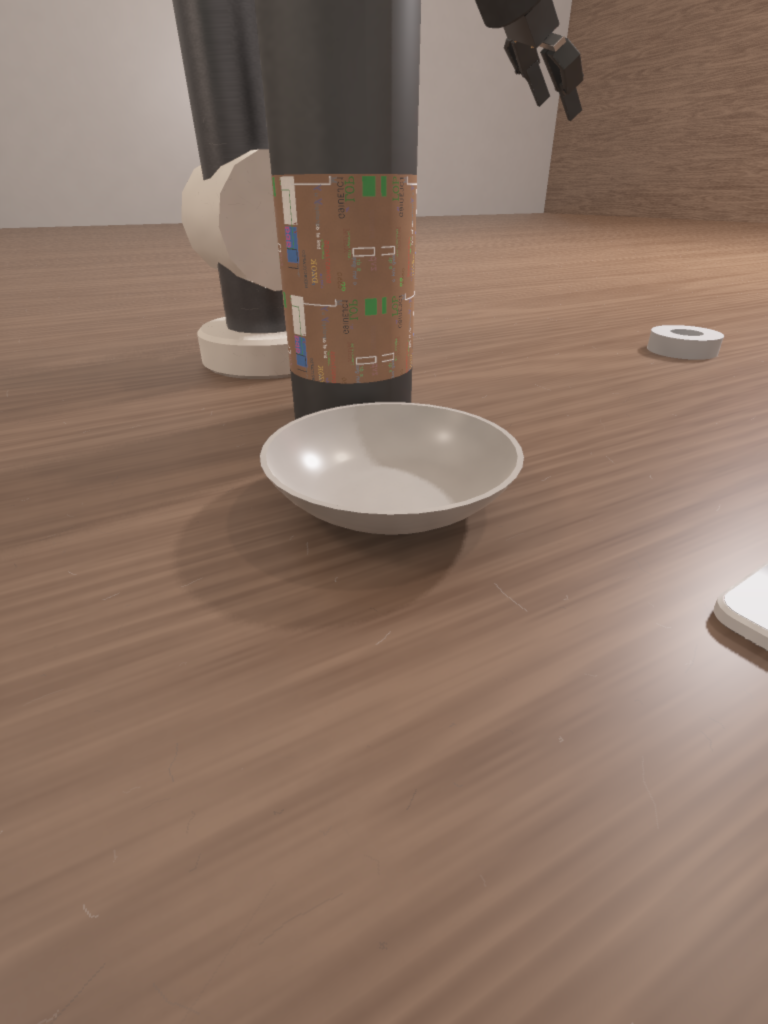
Input: What's the distance between the spot at pixel 61,162 and the bowl seen at 391,465?
Output: 3.03m
Input: What's the distance between the spot at pixel 327,442 and the spot at pixel 127,164?
Output: 3.01m
Input: What's the distance between the spot at pixel 575,184 and the spot at pixel 17,63?
Output: 3.07m
Input: What's the distance between the spot at pixel 281,358 and the spot at pixel 95,21?
Output: 2.91m
Input: Please tell me the depth of the bowl seen at 391,465 as seen from the camera.
Output: 0.32m
Input: What is the distance between the camera and the spot at pixel 17,63?
Output: 2.23m
Input: Could you check if the spot at pixel 127,164 is closer to the camera than 1m?
Output: No
